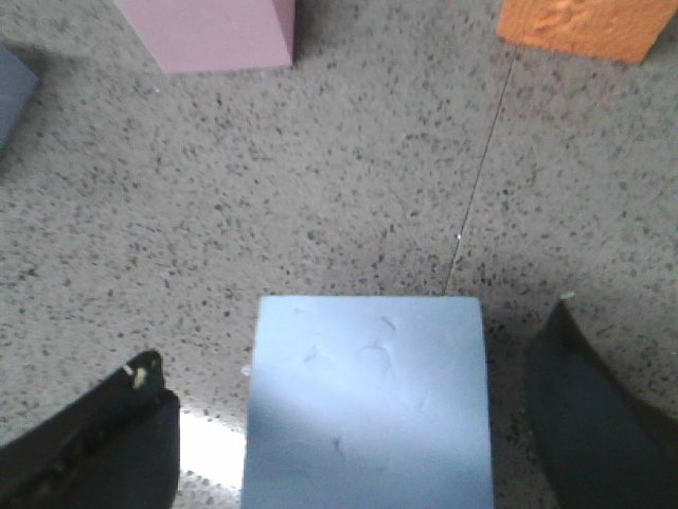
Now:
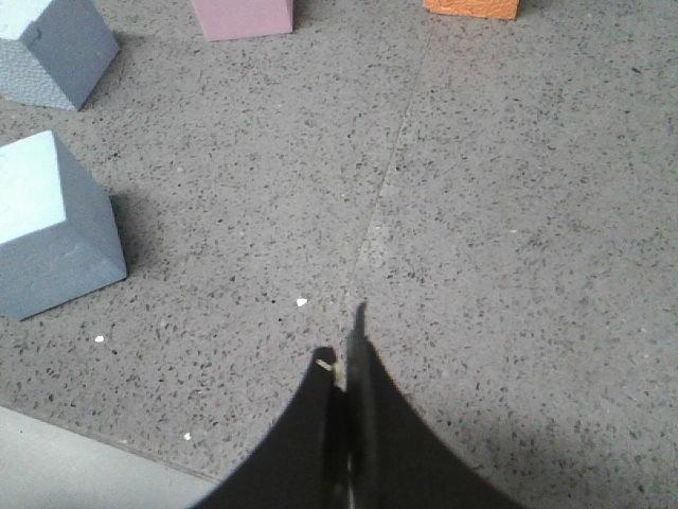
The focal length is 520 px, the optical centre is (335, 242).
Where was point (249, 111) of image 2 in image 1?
[226, 208]
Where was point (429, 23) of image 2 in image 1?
[503, 62]
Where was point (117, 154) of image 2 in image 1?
[33, 270]
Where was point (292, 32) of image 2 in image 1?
[292, 65]
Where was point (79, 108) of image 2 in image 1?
out of view
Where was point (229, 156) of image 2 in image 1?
[194, 288]
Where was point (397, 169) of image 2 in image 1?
hidden
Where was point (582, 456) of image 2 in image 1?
out of view
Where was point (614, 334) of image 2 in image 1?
out of view
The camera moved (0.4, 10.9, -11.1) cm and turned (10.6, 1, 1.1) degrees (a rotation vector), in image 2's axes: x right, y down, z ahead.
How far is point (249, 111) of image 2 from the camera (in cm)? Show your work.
Match in image 1: (226, 208)
Lens distortion: small
Without the rotation = (226, 208) rotated by (-10.6, -1, -1.1) degrees = (216, 307)
Disparity in y = 307 − 111 = 196 px
Pixels from centre = 307 − 242 = 65 px
Depth = (focal length × move down − pixels from centre × move ahead) / disparity = (520 × 10.9 − 65 × (-11.1)) / 196 = (5668 − (-721.5)) / 196 = 6389.5 / 196 = 32.6 cm
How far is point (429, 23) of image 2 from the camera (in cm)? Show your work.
Match in image 1: (503, 62)
Lens distortion: small
Without the rotation = (503, 62) rotated by (-10.6, -1, -1.1) degrees = (483, 162)
Disparity in y = 162 − 23 = 139 px
Pixels from centre = 162 − 242 = -80 px
Depth = (focal length × move down − pixels from centre × move ahead) / disparity = (520 × 10.9 − (-80) × (-11.1)) / 139 = (5668 − 888) / 139 = 4780 / 139 = 34.4 cm
